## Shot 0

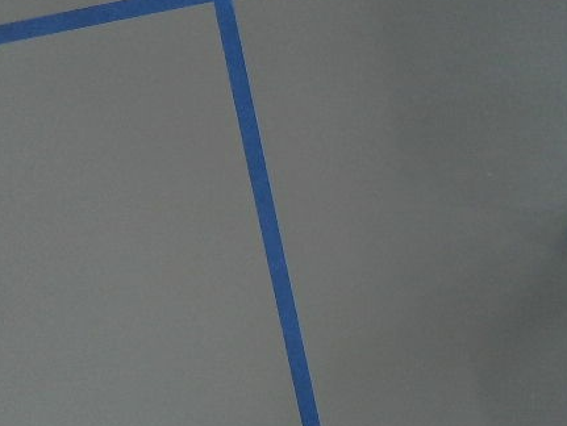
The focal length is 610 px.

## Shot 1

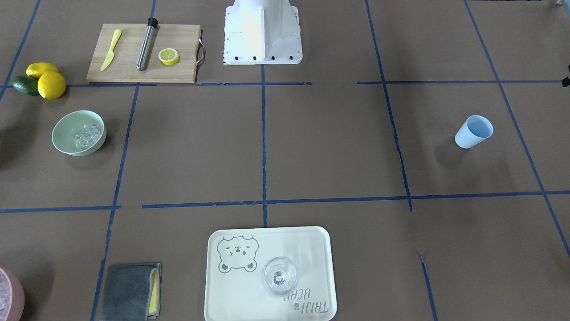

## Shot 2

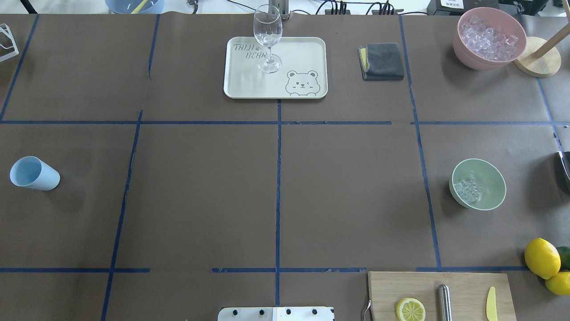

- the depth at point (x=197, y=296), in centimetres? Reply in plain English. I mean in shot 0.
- About 33.3 cm from the camera.
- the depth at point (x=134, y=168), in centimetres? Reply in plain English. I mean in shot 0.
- 33.2 cm, roughly.
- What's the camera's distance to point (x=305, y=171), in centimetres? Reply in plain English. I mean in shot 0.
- 33.8 cm, roughly.
